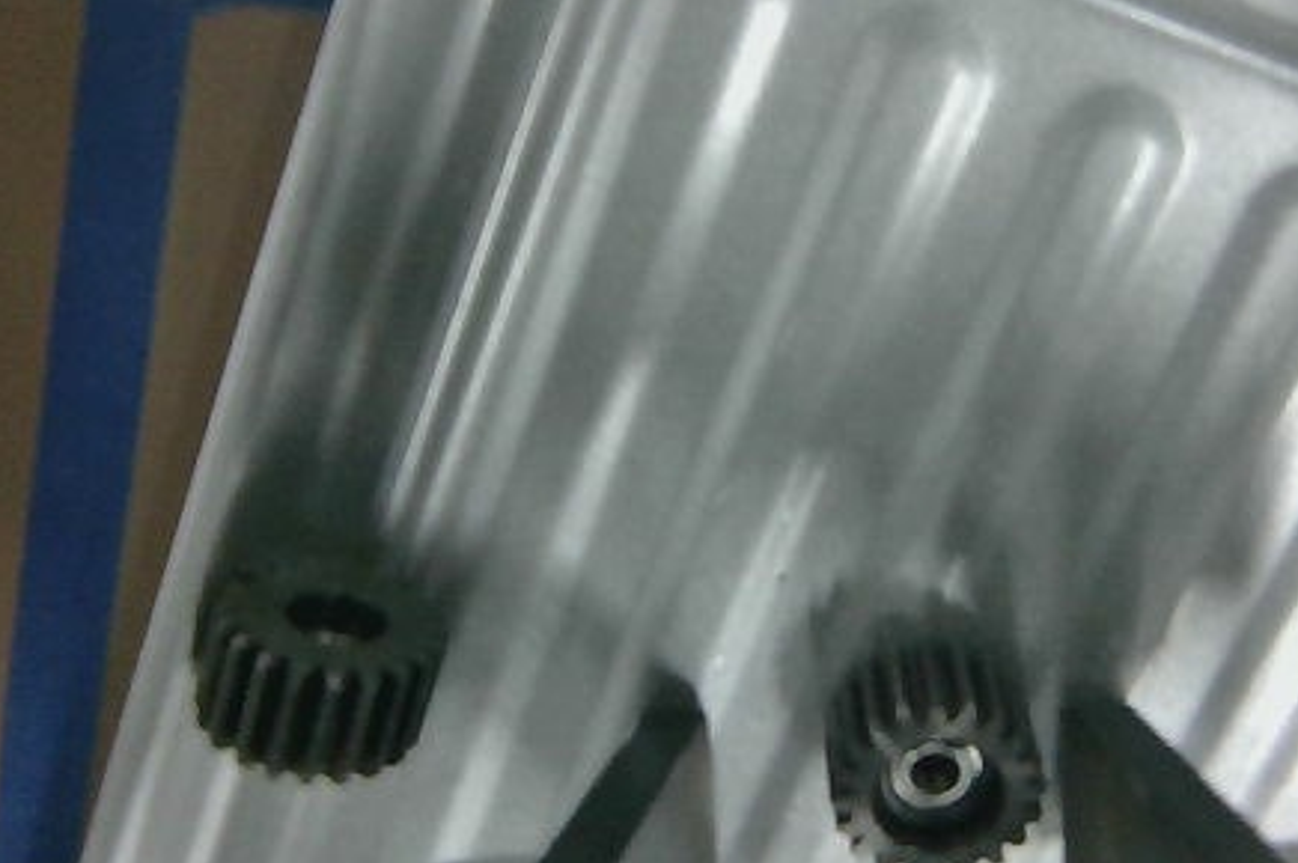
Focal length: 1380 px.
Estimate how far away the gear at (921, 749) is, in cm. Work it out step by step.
True size ≈ 2.2 cm
Edges: (828, 775), (1030, 721)
Size in pixels = √((1030 − 828)² + (775 − 721)²) = 209 px
Distance from the camera = focal length × true size ÷ size in pixels = 1380 × 2.2 ÷ 209 = 14.5 cm
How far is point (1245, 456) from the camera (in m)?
0.139
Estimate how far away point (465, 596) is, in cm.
14.3
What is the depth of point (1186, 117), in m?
0.130
